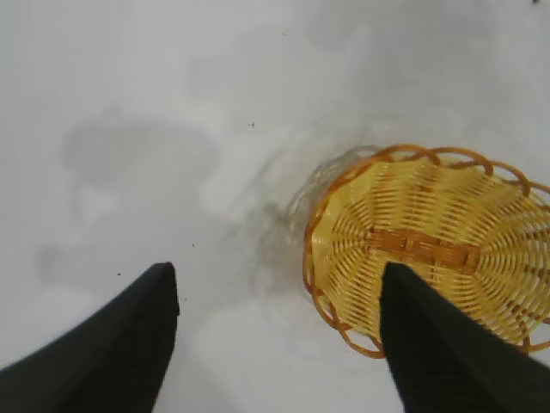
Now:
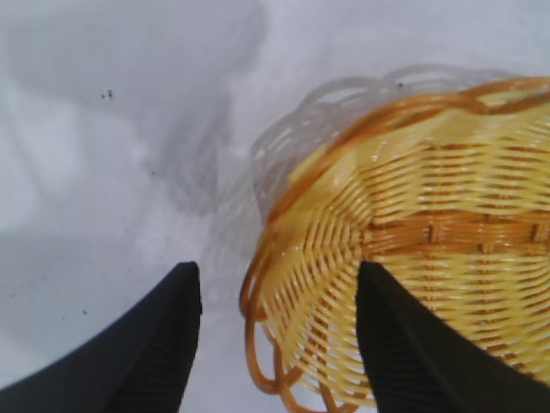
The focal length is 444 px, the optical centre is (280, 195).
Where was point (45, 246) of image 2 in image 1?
[169, 216]
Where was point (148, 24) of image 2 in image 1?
[261, 105]
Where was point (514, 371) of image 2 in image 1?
on the gripper
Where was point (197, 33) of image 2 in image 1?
[284, 114]
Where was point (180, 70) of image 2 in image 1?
[271, 131]
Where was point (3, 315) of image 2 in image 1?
[129, 255]
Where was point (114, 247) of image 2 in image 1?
[207, 225]
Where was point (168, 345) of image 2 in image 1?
on the gripper
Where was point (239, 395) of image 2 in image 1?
[257, 354]
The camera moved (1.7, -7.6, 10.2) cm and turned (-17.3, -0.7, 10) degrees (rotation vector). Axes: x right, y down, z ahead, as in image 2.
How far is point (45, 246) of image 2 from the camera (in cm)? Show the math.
Same point in image 1: (169, 216)
Lens distortion: small
Without the rotation = (169, 216) rotated by (17.3, 0.7, -10) degrees = (166, 100)
Parallax in y = 100 - 246 = -146 px
Pixels from centre = 100 - 195 = -95 px
Depth = (focal length * move down - pixels from centre * move ahead) / parallax = (444 * (-7.6) - (-95) * 10.2) / (-146) = (-3374.4 - (-969)) / (-146) = -2405.4 / (-146) = 16.5 cm
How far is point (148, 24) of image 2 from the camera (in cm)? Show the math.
Same point in image 1: (261, 105)
Lens distortion: small
Without the rotation = (261, 105) rotated by (17.3, 0.7, -10) degrees = (235, -43)
Parallax in x = 235 - 148 = 87 px
Pixels from centre = 235 - 280 = -45 px
Depth = (focal length * move right - pixels from centre * move ahead) / parallax = (444 * 1.7 - (-45) * 10.2) / 87 = (754.8 - (-459)) / 87 = 1213.8 / 87 = 14.0 cm
